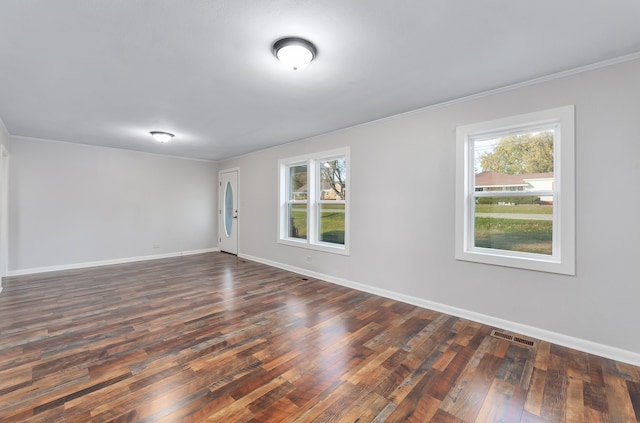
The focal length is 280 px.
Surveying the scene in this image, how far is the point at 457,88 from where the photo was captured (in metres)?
2.92

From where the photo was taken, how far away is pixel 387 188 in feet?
12.8

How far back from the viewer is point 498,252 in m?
3.07

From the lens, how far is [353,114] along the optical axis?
3.77 meters

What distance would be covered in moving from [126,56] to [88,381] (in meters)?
2.49

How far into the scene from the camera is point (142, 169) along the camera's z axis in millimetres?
6242

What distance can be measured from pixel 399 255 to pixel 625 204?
2141mm

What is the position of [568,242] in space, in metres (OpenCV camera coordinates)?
(2.26, 0.28, 2.56)

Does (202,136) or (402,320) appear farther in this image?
(202,136)

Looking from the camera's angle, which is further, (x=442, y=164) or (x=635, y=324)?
(x=442, y=164)

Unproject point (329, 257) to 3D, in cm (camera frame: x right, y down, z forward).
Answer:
(16, 76, 470)

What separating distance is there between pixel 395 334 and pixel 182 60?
3142mm

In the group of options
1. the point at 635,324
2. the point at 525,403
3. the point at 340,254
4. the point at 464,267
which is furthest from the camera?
the point at 340,254

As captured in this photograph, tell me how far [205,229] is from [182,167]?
5.43 feet

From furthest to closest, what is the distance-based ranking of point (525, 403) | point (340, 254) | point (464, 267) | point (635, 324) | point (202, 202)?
point (202, 202), point (340, 254), point (464, 267), point (635, 324), point (525, 403)

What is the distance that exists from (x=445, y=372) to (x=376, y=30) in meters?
2.56

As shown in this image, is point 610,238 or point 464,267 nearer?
point 610,238

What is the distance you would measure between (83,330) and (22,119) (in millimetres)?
3264

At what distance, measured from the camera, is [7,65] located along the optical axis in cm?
243

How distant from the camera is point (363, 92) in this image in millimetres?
3049

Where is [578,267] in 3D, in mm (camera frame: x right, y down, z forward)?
(2312, 501, 2525)

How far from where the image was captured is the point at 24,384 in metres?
1.95

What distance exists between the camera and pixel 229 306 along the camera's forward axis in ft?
11.4
